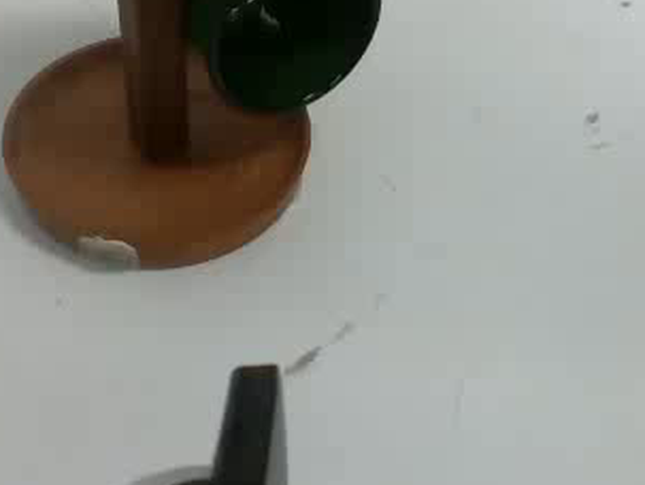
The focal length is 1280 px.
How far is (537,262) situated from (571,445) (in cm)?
9.1

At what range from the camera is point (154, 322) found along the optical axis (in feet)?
1.80

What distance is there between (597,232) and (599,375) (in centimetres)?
8.0

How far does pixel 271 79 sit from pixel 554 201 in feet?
0.48

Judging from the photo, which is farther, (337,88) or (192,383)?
(337,88)

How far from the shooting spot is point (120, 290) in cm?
55.9

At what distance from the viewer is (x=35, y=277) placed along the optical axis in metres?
0.56

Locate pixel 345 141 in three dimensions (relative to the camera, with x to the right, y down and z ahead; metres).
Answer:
(0.011, -0.049, 0.622)

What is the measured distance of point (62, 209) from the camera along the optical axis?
1.894ft

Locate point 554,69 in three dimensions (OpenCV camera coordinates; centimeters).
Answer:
(12.0, -9.0, 66.6)

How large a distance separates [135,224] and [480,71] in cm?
20.2

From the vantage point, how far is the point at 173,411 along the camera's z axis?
52.1 cm

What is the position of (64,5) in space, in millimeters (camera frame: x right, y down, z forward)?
(-134, -124, 677)

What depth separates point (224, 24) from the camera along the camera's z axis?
1.747ft

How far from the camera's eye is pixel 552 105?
2.123 ft

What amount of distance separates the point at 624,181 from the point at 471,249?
3.55 inches

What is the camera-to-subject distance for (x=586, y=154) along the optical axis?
24.64 inches

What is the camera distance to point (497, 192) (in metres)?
0.61

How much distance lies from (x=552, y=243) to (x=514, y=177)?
0.04m

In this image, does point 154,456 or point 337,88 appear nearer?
point 154,456
